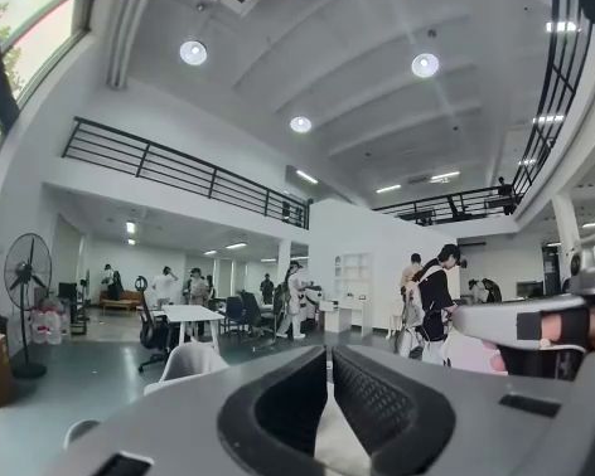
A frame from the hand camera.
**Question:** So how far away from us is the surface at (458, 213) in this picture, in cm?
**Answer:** about 411.4 cm

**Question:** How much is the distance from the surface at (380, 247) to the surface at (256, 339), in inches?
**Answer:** about 125.2 in

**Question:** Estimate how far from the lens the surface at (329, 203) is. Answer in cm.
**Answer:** about 497.3 cm

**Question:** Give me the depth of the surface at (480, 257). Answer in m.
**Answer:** about 3.604 m

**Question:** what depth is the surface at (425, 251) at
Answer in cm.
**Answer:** about 321.5 cm

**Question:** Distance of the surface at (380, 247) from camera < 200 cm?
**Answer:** no

